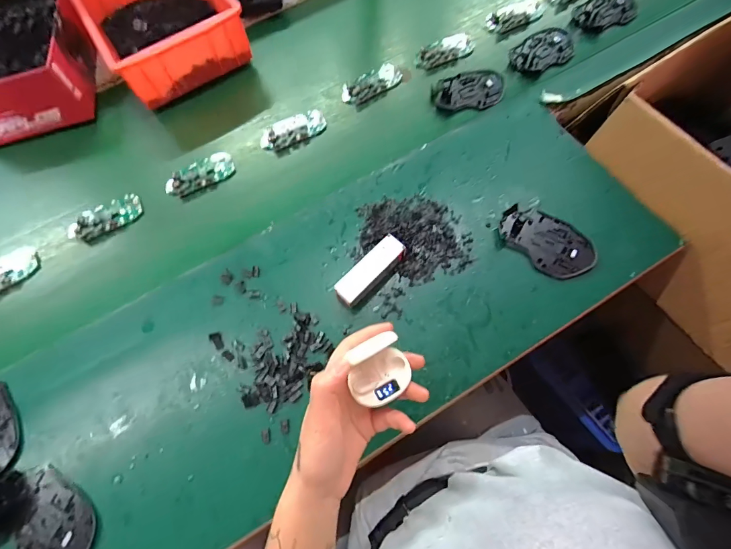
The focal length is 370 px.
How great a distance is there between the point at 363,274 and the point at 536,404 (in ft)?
1.877

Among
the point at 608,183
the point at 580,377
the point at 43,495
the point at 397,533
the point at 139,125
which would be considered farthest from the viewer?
the point at 580,377

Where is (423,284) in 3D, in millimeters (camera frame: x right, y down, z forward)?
(71, 12, 457)

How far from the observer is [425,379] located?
0.415 m

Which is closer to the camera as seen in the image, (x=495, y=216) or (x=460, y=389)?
(x=460, y=389)

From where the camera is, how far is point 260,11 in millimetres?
645

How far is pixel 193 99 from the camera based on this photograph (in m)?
0.606

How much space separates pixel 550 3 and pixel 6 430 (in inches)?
38.69

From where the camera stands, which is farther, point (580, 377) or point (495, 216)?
point (580, 377)

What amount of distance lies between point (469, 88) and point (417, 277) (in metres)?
0.328

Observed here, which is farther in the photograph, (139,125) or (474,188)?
(139,125)

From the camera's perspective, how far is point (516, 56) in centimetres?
59.1

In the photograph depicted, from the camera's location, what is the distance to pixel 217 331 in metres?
0.442

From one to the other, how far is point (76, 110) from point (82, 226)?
0.208 metres

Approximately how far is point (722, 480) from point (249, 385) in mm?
386

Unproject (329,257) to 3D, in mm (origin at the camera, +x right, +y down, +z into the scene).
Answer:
(-46, -22, 475)

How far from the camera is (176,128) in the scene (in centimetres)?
59.2

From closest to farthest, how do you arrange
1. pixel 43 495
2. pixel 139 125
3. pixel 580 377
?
pixel 43 495
pixel 139 125
pixel 580 377

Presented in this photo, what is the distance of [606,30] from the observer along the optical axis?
0.605 m

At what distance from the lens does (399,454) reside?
18.48 inches

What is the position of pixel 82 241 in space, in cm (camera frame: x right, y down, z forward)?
(-38.9, -4.5, 50.6)

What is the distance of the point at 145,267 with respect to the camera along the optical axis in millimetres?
481

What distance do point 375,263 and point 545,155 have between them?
28.4 cm
